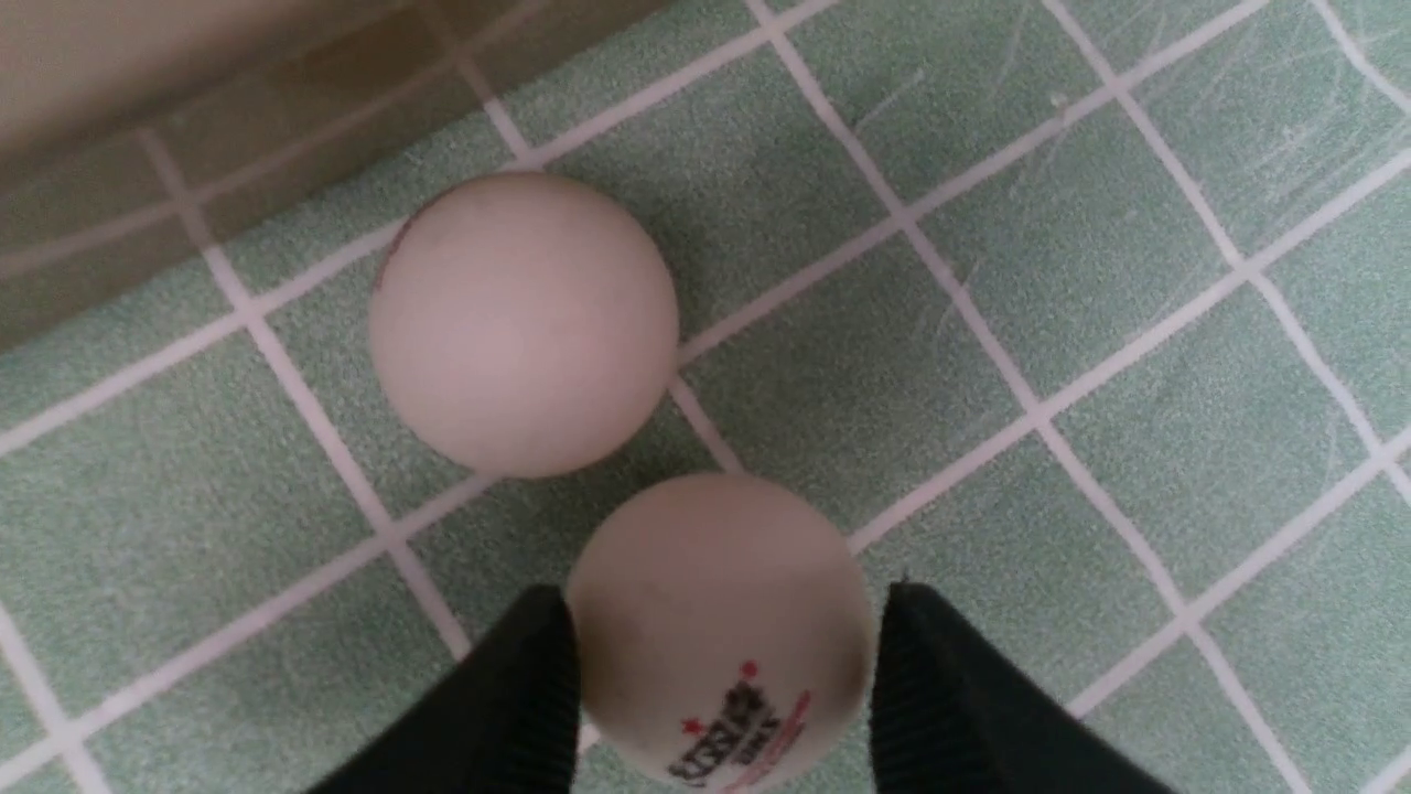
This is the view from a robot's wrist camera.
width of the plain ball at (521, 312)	3.9 cm
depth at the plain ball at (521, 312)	11.7 cm
